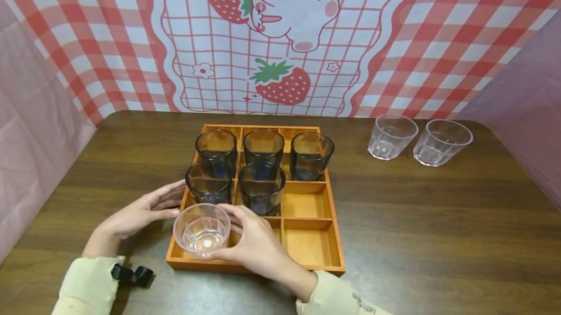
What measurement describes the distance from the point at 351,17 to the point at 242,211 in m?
0.427

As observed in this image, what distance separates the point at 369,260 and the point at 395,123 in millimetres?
345

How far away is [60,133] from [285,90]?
1.662ft

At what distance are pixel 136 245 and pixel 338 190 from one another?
1.321 ft

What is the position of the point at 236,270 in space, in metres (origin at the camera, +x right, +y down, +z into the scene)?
(-0.073, 0.202, 0.444)

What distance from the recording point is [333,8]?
1.558 ft

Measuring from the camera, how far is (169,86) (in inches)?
24.90

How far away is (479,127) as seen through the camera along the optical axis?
74.5cm

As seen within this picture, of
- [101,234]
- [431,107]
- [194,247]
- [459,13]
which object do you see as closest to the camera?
[101,234]

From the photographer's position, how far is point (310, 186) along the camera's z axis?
539mm

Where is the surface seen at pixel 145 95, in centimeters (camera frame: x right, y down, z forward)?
(-35.0, -17.8, 65.5)

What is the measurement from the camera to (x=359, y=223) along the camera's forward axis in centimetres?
53.0

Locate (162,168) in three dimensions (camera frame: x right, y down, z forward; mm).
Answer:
(-263, 29, 577)

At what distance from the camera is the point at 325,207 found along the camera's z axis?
0.542 m

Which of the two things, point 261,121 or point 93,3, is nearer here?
point 93,3

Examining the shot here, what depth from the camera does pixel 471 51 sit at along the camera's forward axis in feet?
1.925

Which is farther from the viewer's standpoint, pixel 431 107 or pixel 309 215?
pixel 431 107

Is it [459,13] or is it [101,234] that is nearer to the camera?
[101,234]

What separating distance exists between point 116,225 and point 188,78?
395 millimetres

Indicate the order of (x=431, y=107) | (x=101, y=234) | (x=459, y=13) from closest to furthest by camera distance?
(x=101, y=234), (x=459, y=13), (x=431, y=107)

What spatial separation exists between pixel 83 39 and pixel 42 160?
0.288 meters

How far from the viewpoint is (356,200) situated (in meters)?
0.562

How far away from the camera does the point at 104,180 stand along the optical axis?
53.8 centimetres
